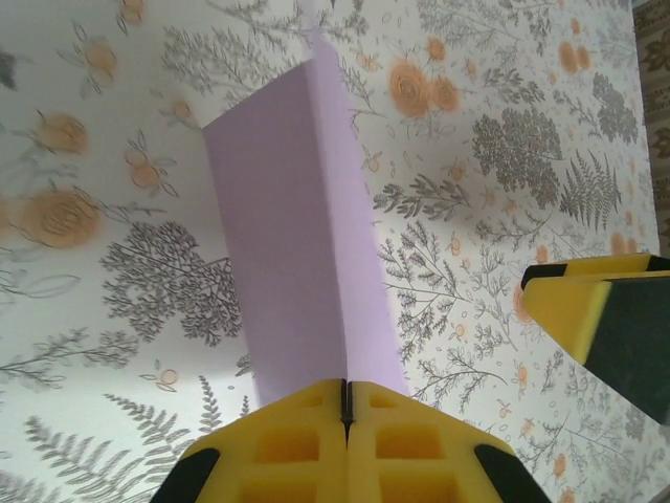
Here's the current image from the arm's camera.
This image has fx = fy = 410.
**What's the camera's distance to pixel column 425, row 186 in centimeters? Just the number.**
32.1

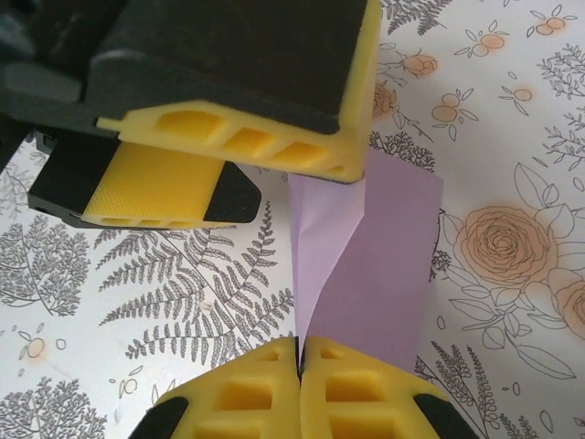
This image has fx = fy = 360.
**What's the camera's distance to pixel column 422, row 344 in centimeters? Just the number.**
14.7

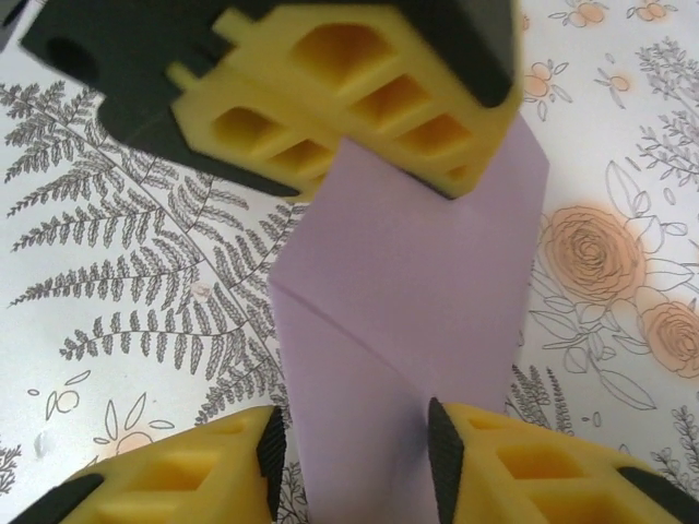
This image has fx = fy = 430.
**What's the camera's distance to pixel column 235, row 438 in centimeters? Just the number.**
7.4

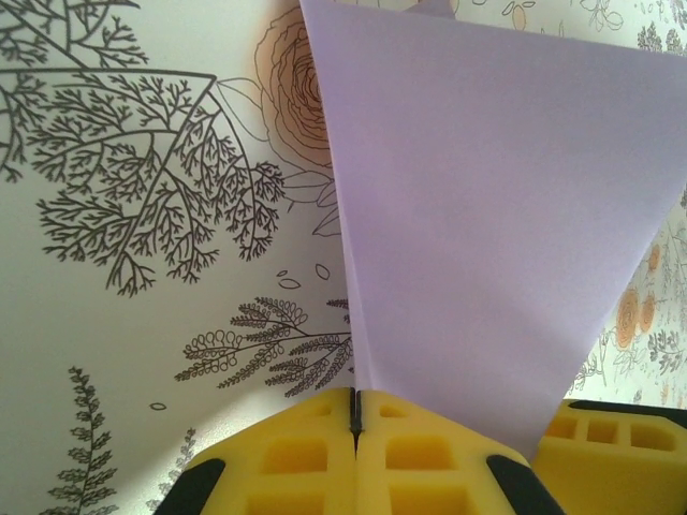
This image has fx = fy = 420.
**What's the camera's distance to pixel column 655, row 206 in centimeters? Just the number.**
13.1

